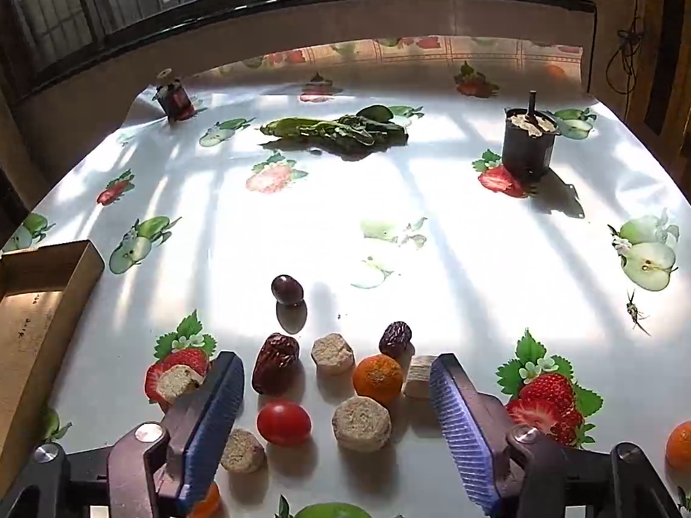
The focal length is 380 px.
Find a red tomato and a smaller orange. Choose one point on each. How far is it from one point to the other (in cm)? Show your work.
Red tomato: at (281, 421), depth: about 20.7 cm
Smaller orange: at (376, 377), depth: about 21.6 cm
Difference across the image: about 6.2 cm
Depth difference = 21.6 - 20.7 = 0.9 cm
Distance = sqrt(difference across the image^2 + depth difference^2) = sqrt(6.2^2 + 0.9^2) = 6.3 cm
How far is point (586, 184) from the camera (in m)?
0.347
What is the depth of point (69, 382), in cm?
26.7
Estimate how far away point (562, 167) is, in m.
0.375
